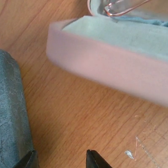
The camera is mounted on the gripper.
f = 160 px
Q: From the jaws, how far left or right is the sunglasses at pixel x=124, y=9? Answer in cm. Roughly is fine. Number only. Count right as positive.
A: 5
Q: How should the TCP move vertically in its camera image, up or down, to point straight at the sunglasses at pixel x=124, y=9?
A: up
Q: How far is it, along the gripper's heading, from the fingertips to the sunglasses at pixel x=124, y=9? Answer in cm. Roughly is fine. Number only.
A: 7
